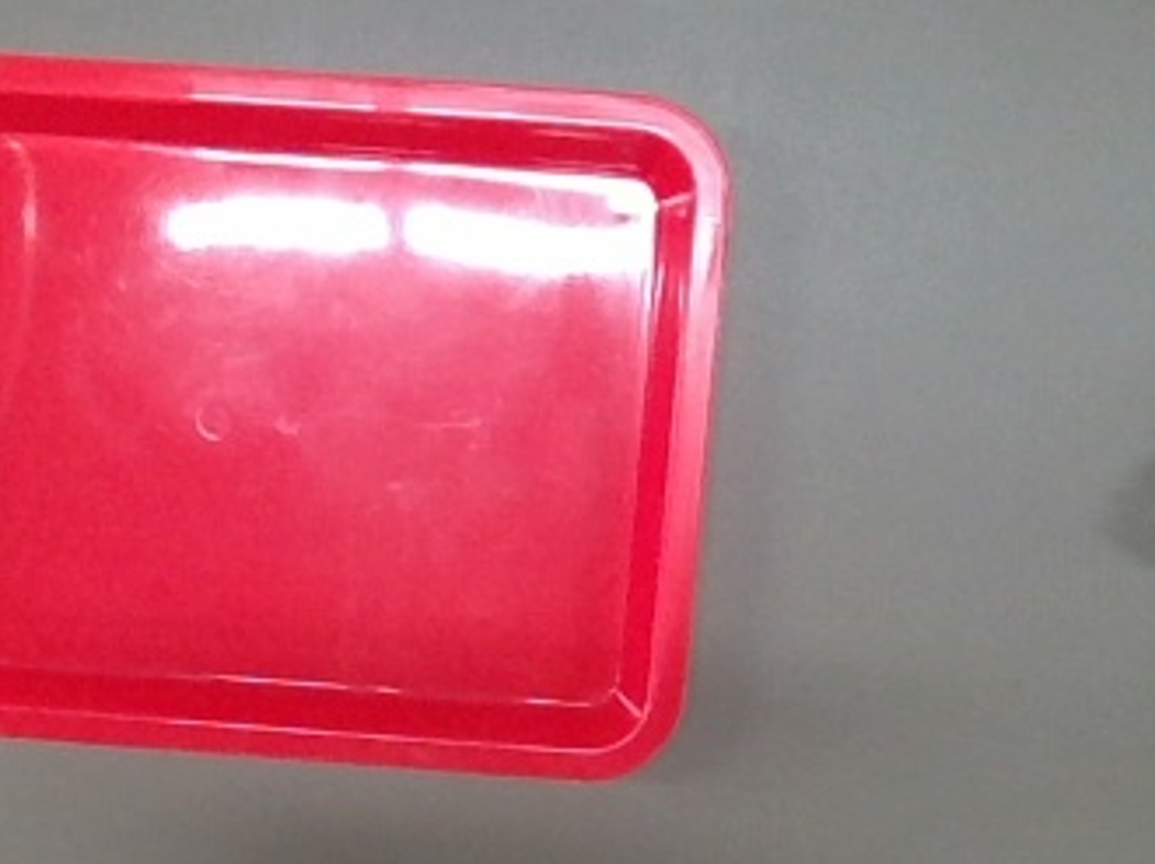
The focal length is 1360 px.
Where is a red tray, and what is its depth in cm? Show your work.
Position in the image: (288, 393)
Edge pixels: (252, 751), (300, 74)
Size in the image = sqrt((300 - 252)^2 + (751 - 74)^2) = 679 px
Physical size: about 26.0 cm
Depth = focal length * physical size / size in the image = 1360 * 26.0 / 679 = 52.1 cm
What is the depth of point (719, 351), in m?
0.544
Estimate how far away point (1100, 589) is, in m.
0.555
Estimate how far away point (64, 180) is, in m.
0.539
